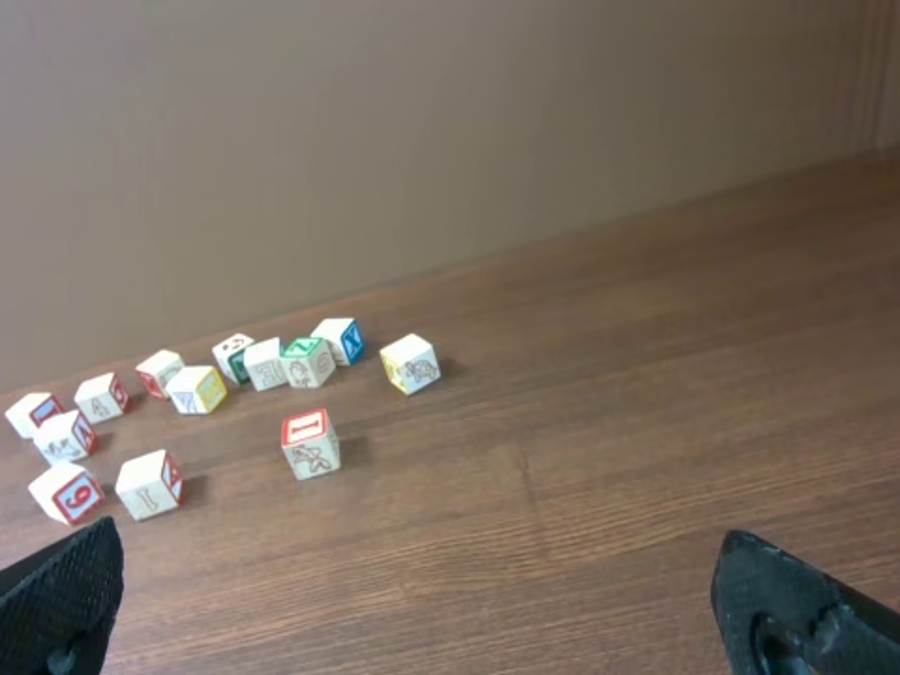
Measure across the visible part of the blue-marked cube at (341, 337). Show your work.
Real size ≈ 4.3 cm
Edge pixels: (326, 319), (359, 357)
Apparent size = √((359 - 326)² + (357 - 319)²) = 50 px
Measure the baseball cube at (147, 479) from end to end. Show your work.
Real size ≈ 3.9 cm
Edge pixels: (140, 458), (159, 513)
Apparent size = √((159 - 140)² + (513 - 458)²) = 58 px
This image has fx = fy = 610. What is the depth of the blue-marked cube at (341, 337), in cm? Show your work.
Depth = focal length × real size / apparent size = 610 × 4.3 / 50 = 52.5 cm
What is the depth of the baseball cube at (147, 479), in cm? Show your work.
Depth = focal length × real size / apparent size = 610 × 3.9 / 58 = 41.0 cm
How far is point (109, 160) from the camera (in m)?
0.548
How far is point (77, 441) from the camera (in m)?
0.485
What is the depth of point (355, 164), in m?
0.573
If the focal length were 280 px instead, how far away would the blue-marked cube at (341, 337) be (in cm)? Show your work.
Depth = focal length × real size / apparent size = 280 × 4.3 / 50 = 24.1 cm
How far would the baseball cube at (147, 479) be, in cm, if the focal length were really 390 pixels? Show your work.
Depth = focal length × real size / apparent size = 390 × 3.9 / 58 = 26.2 cm
